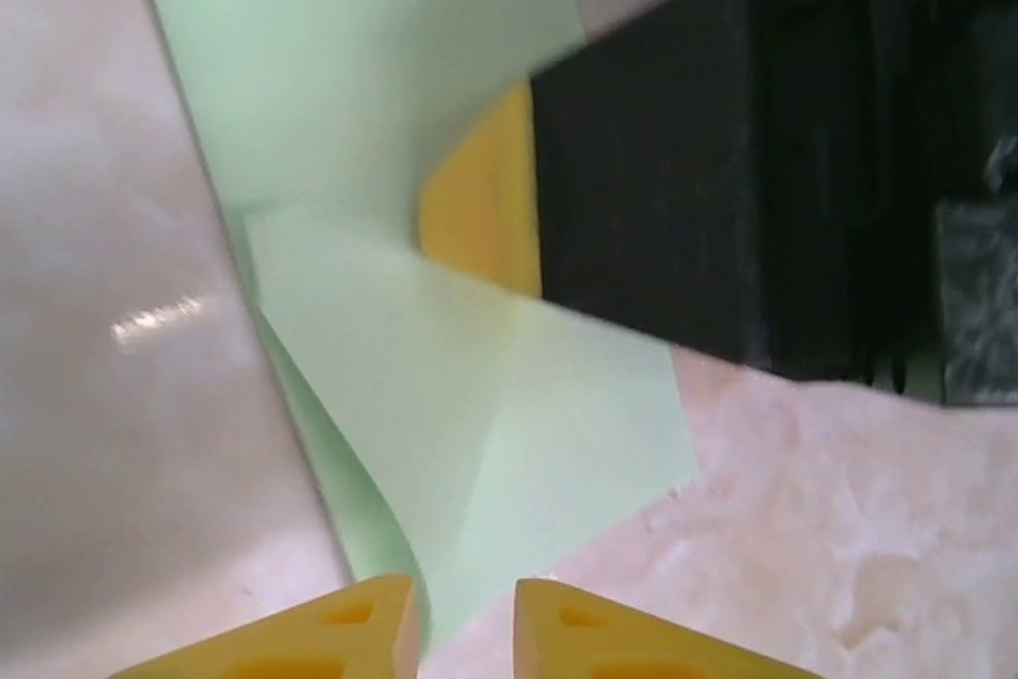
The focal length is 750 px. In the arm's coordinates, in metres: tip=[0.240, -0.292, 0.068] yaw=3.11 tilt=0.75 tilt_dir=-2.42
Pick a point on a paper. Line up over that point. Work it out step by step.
Paper: at (349, 19)
Going straight down, the gripper lands at: (303, 530)
Offset right in the image ≈ 0.007 m
Offset up in the image ≈ 0.097 m
Image right, in the arm's axes = (cos(yaw), sin(yaw)) = (cos(3.11), sin(3.11)) = (-1.000, 0.032)
Image up, in the arm's axes = (-sin(yaw), cos(yaw)) = (-0.032, -1.000)
Move = offset right · image right + offset up · image up = 0.007 · (-1.000, 0.032) + 0.097 · (-0.032, -1.000) = (-0.010, -0.097) m
Target = tip + move = (0.240, -0.292) + (-0.010, -0.097) = (0.230, -0.389) m
Distance to move = √((-0.010)² + (-0.097)²) = 0.098 m
Lined up before moving (within 0.02 m)? 0.098 ≥ 0.02, so no
